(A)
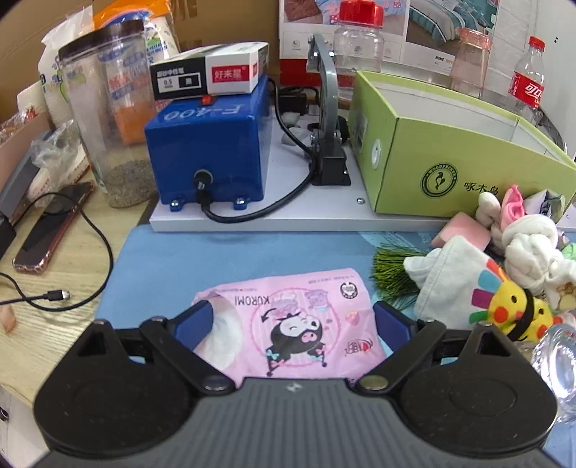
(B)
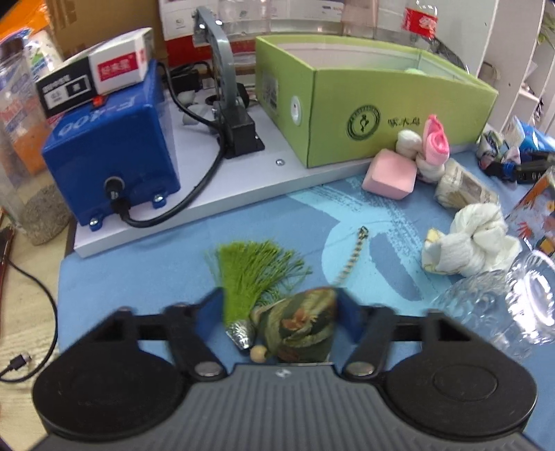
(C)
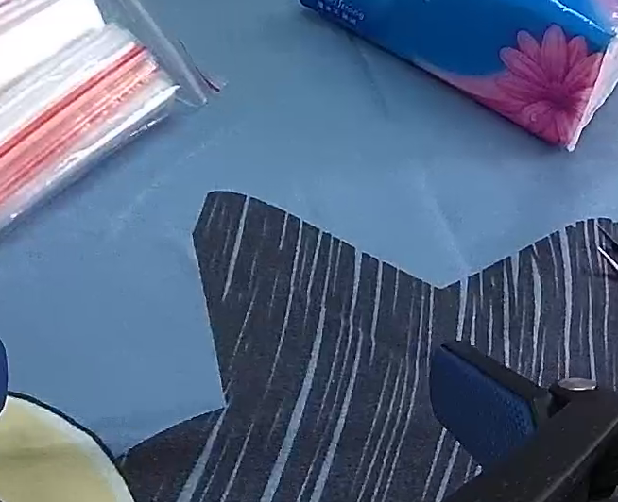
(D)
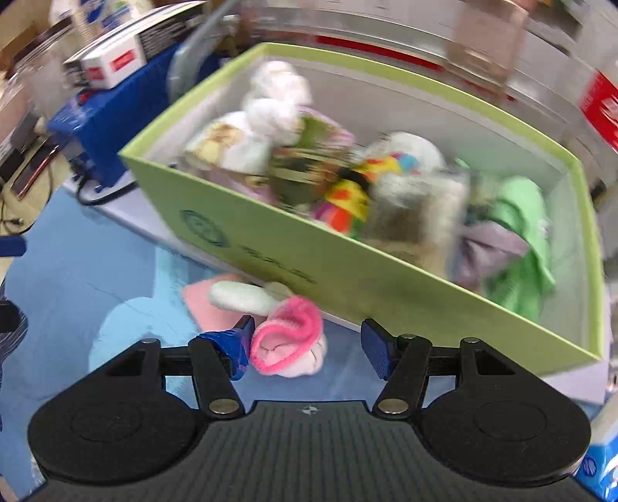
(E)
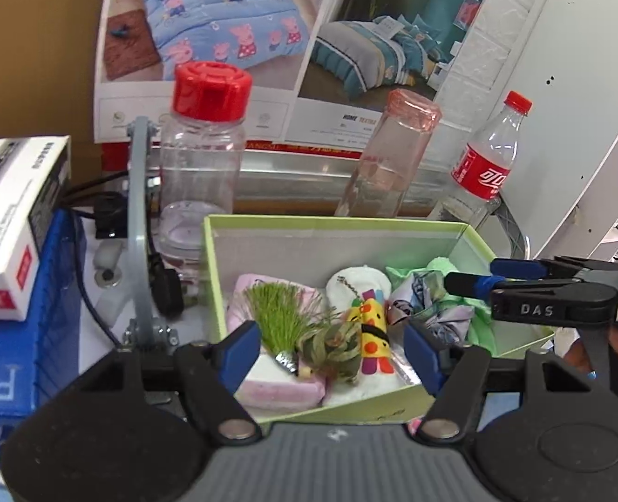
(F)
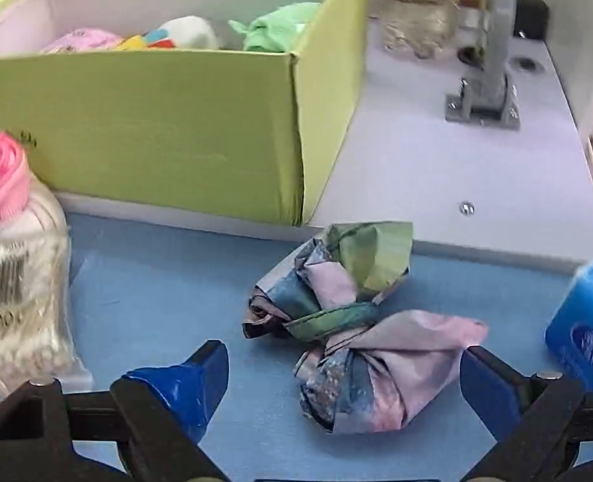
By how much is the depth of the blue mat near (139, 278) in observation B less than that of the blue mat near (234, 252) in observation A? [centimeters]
4.9 cm.
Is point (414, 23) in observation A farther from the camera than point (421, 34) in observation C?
Yep.
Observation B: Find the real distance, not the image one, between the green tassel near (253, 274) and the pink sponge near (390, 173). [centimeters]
14.1 cm.
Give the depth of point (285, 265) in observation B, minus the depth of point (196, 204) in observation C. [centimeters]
-4.0 cm.
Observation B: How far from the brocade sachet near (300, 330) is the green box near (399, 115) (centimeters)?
19.8 cm.
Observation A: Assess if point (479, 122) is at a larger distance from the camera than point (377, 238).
Yep.
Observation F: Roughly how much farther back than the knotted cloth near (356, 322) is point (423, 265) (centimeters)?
6.2 cm.
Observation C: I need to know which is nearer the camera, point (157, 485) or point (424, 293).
Point (157, 485).
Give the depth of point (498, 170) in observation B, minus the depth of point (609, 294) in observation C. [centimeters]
4.4 cm.
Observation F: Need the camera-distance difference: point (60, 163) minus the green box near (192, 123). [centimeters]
5.0 cm.
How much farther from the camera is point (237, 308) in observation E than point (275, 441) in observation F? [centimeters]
8.3 cm.
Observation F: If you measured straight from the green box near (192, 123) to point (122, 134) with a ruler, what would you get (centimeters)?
4.4 cm.
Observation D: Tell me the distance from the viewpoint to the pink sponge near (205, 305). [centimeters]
17.4 cm.
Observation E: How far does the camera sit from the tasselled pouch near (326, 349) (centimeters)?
22.7 cm.
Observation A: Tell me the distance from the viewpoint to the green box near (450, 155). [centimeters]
18.0 cm.
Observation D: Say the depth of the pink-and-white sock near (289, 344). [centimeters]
14.5 cm.
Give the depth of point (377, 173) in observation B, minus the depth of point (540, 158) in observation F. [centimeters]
-4.5 cm.
